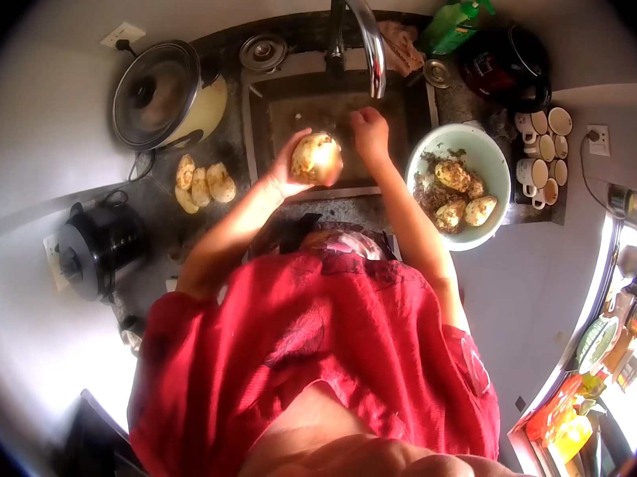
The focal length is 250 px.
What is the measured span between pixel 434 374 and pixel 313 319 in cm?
13.7

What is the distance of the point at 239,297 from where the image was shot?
241 millimetres

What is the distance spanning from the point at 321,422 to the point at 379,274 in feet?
0.612

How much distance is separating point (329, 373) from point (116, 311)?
36.33 inches

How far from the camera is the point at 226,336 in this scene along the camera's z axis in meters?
0.200

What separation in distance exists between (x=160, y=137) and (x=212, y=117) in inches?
5.71

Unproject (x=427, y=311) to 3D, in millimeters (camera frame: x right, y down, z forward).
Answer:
(129, 87, 261)

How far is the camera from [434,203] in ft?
1.849

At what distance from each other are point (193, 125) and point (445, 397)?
1.952ft

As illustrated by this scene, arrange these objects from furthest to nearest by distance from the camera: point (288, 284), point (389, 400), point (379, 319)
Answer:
point (288, 284), point (379, 319), point (389, 400)

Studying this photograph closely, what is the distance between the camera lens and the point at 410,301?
26.0 centimetres

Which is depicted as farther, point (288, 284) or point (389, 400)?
point (288, 284)

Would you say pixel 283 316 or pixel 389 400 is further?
pixel 283 316

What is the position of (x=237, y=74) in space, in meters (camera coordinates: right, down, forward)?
(-0.212, -0.424, 0.503)

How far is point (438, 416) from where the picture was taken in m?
0.156

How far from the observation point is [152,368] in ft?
0.505

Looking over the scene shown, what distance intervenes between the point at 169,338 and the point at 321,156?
0.317 metres

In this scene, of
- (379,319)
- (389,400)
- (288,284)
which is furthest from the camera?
(288,284)

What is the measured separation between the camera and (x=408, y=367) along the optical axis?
19.7 cm

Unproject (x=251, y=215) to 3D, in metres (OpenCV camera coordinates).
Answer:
(-0.113, -0.039, 0.401)

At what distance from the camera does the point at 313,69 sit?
488 mm

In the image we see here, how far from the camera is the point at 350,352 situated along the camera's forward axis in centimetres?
20.9
